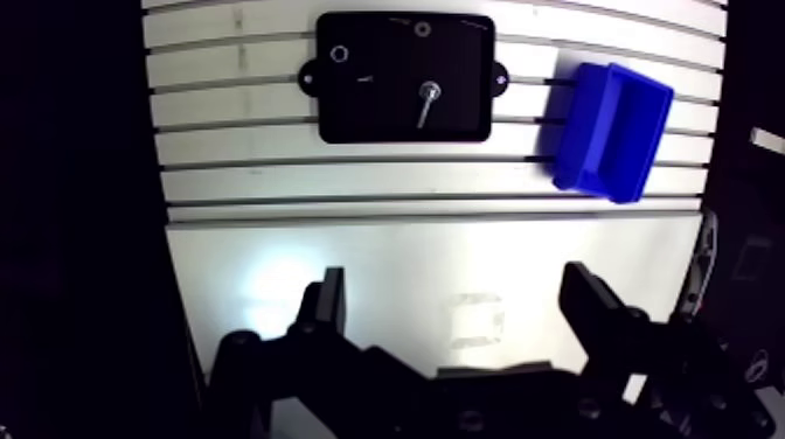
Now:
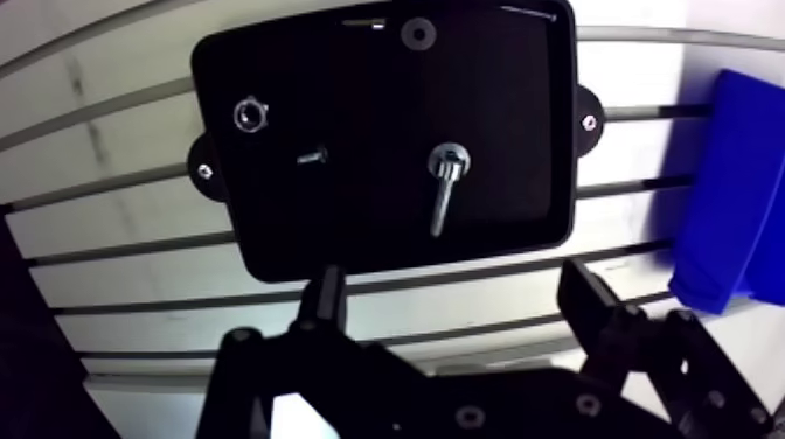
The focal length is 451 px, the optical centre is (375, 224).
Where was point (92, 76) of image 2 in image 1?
[249, 20]
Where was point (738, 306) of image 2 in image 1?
[610, 217]
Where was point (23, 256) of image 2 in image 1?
[154, 125]
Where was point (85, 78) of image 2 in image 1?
[244, 21]
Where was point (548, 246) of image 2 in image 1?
[476, 144]
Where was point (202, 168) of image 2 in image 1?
[307, 77]
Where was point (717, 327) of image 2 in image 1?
[593, 227]
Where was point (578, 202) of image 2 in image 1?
[495, 123]
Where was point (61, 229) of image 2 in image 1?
[195, 106]
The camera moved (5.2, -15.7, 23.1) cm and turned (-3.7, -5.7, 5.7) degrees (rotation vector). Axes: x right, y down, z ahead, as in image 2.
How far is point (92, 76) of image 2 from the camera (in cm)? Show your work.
In image 1: (249, 20)
Lens distortion: too large to triangulate
Estimated depth ≈ 22.4 cm
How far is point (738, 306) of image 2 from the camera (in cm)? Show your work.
In image 1: (610, 217)
Lens distortion: too large to triangulate
Estimated depth ≈ 30.4 cm
